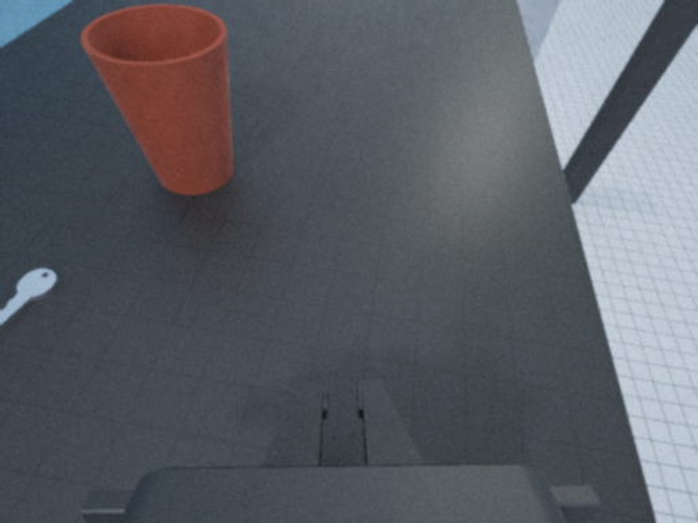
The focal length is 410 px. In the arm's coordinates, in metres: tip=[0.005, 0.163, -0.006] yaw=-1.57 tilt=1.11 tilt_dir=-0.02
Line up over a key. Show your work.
Key: at (29, 293)
Spot straight below the gripper: (337, 422)
Offset right in the picture ≈ -0.164 m
Offset up in the picture ≈ 0.064 m
Picture right, in the arm's axes = (cos(yaw), sin(yaw)) = (cos(-1.57), sin(-1.57)) = (0.001, -1.000)
Picture up, in the arm's axes = (-sin(yaw), cos(yaw)) = (1.000, 0.001)
Move = offset right × picture right + offset up × picture up = -0.164 × (0.001, -1.000) + 0.064 × (1.000, 0.001) = (0.064, 0.164) m
Target = tip + move = (0.005, 0.163) + (0.064, 0.164) = (0.069, 0.327) m
Distance to move = √(0.064² + 0.164²) = 0.176 m
Lined up already (within 0.02 m)? 0.176 ≥ 0.02, so no
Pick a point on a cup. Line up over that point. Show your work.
Cup: at (169, 91)
Spot straight below the gripper: (337, 422)
Offset right in the picture ≈ -0.090 m
Offset up in the picture ≈ 0.141 m
Picture right, in the arm's axes = (cos(yaw), sin(yaw)) = (cos(-1.57), sin(-1.57)) = (0.001, -1.000)
Picture up, in the arm's axes = (-sin(yaw), cos(yaw)) = (1.000, 0.001)
Move = offset right × picture right + offset up × picture up = -0.090 × (0.001, -1.000) + 0.141 × (1.000, 0.001) = (0.141, 0.090) m
Target = tip + move = (0.005, 0.163) + (0.141, 0.090) = (0.146, 0.253) m
Distance to move = √(0.141² + 0.090²) = 0.167 m
Lined up already (within 0.02 m)? 0.167 ≥ 0.02, so no
